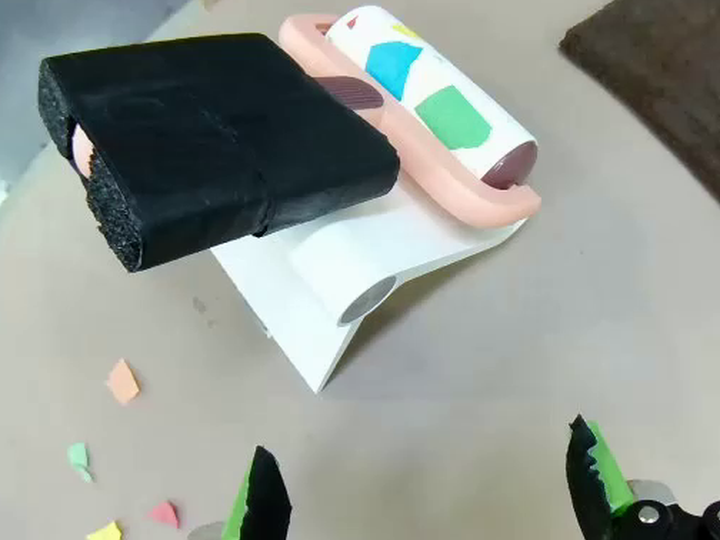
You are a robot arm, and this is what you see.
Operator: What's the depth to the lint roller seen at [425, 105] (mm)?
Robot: 192 millimeters
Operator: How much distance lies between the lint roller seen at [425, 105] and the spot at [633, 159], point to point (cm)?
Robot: 11.9 centimeters
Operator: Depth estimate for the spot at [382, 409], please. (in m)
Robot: 0.235 meters
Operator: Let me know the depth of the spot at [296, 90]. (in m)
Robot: 0.154 meters
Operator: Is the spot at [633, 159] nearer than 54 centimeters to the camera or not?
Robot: yes
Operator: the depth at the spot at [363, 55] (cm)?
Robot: 20.4 centimeters
